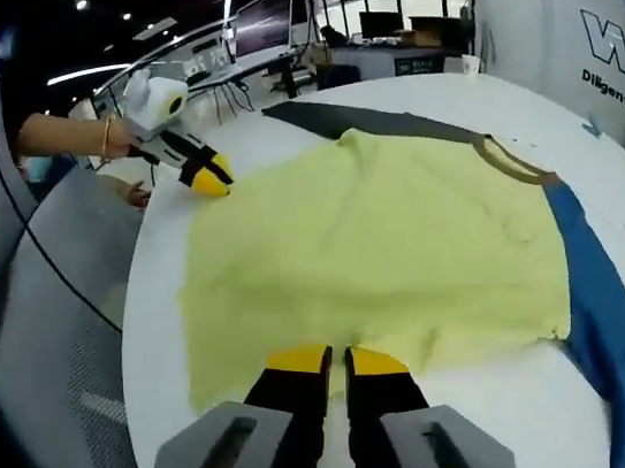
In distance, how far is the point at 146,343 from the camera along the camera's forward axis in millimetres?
173

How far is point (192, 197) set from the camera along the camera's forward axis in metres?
0.324

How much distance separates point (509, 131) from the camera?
0.290 metres

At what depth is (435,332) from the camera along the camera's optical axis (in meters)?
0.131

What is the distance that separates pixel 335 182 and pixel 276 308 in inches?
6.03

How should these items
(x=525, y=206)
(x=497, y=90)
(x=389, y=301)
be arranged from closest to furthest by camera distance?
(x=389, y=301), (x=525, y=206), (x=497, y=90)

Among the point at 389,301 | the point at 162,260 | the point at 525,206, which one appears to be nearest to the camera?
the point at 389,301

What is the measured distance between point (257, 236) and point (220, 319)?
8.8 centimetres

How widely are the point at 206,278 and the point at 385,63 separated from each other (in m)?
2.271

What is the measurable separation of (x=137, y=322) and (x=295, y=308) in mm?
176

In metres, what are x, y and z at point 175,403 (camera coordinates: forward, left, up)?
(0.131, 0.109, -0.129)

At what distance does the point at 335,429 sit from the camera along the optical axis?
0.107m

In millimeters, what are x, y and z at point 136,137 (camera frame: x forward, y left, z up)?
(225, 220, 118)

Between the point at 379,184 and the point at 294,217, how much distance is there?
9.5cm

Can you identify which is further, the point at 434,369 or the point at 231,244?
the point at 231,244

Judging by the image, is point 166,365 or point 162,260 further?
point 162,260

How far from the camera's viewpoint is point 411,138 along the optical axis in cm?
29.9

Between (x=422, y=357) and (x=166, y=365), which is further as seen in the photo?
(x=166, y=365)

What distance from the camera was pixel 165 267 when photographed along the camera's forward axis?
237mm

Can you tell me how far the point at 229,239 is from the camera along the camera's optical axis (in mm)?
238

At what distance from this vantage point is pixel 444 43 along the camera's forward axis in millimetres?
1505

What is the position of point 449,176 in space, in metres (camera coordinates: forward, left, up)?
(0.231, -0.149, 0.064)

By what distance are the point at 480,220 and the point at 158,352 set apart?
0.313 m
